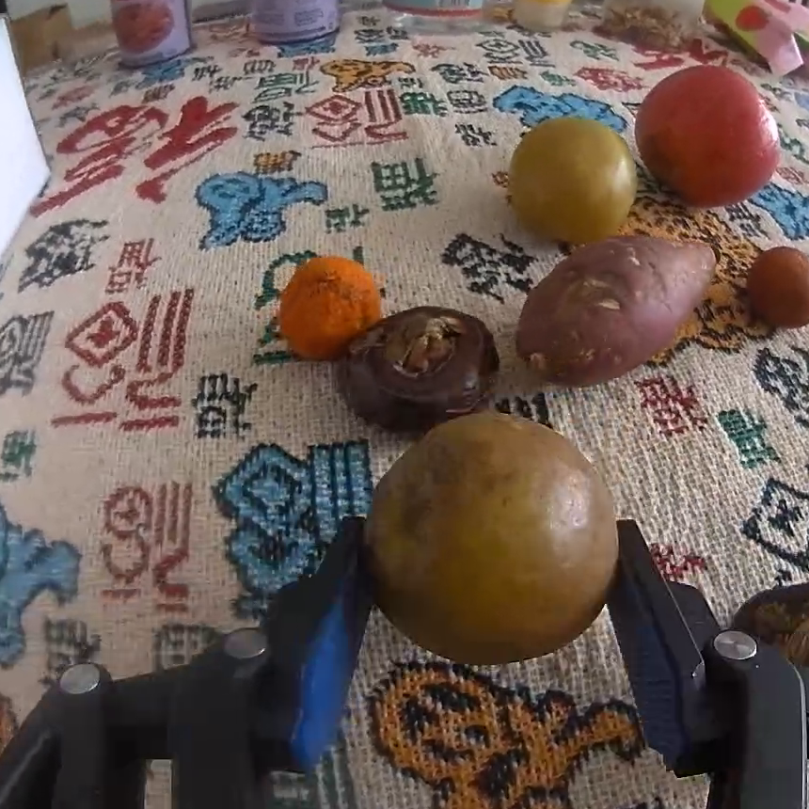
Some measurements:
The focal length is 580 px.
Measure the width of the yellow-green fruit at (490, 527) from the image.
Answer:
About 0.041 m.
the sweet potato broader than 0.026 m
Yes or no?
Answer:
Yes.
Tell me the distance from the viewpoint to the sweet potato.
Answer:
About 0.153 m.
